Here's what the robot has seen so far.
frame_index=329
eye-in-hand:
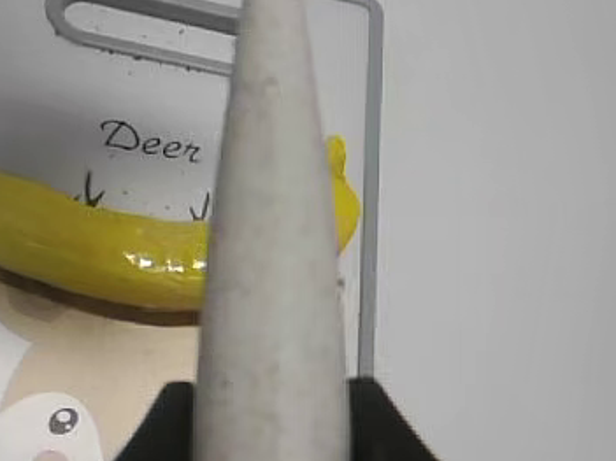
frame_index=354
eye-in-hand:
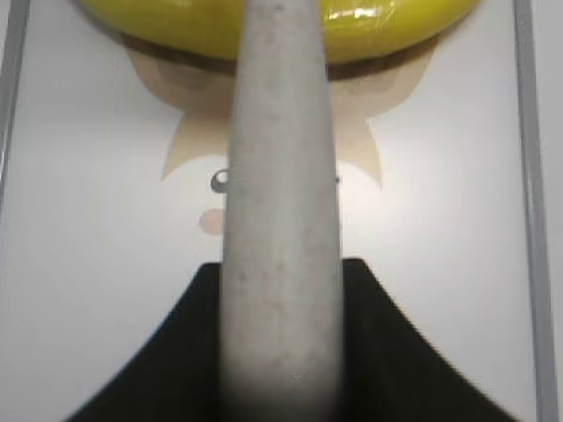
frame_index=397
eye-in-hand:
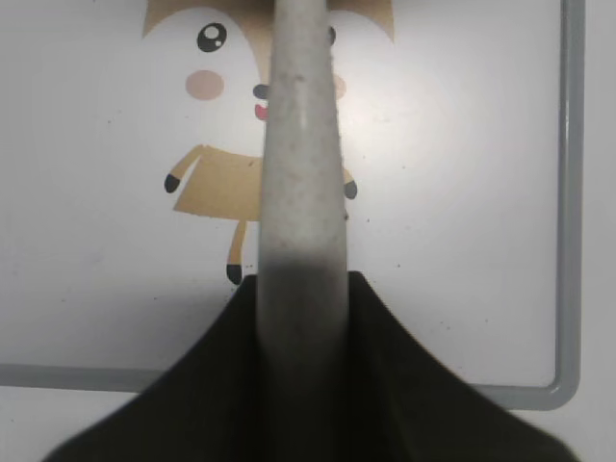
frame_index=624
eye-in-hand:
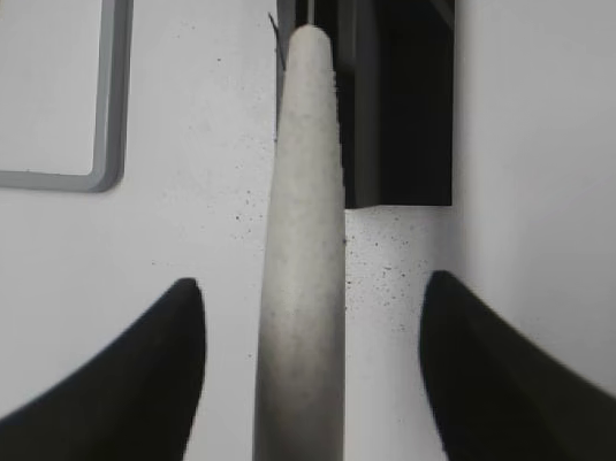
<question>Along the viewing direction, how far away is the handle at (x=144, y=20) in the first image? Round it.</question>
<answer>0.43 metres from the camera.</answer>
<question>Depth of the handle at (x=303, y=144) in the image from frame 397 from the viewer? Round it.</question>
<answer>It's 0.09 metres away.</answer>
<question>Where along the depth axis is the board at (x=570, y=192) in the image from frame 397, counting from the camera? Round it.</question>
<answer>It's about 0.16 metres away.</answer>
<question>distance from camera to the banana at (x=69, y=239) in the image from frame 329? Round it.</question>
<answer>I'd estimate 0.34 metres.</answer>
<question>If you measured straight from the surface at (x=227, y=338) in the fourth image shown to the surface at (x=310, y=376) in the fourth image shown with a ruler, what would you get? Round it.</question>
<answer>Roughly 0.17 metres.</answer>
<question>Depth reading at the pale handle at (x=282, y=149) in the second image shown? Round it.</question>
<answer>About 0.10 metres.</answer>
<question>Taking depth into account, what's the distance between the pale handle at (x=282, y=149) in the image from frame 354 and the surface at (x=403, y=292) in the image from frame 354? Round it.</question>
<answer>Best guess: 0.17 metres.</answer>
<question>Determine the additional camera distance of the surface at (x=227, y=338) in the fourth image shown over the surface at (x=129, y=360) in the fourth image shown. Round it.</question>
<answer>0.19 metres.</answer>
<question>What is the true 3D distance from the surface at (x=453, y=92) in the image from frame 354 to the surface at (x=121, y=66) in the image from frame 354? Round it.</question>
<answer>roughly 0.14 metres</answer>
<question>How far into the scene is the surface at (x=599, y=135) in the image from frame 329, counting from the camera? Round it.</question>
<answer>Close to 0.48 metres.</answer>
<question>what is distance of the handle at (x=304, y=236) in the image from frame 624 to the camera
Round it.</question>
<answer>I'd say 0.11 metres.</answer>
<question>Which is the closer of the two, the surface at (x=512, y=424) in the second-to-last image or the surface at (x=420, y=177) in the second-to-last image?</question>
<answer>Going with the surface at (x=512, y=424) in the second-to-last image.</answer>
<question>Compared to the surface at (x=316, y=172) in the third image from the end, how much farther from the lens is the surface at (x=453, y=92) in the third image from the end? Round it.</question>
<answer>0.18 metres.</answer>
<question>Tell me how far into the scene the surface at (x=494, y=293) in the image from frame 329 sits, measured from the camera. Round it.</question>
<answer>Close to 0.42 metres.</answer>
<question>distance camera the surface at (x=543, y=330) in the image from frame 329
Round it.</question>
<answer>Approximately 0.42 metres.</answer>
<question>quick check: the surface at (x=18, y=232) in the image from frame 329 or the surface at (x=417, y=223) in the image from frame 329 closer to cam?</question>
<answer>The surface at (x=18, y=232) in the image from frame 329 is closest.</answer>
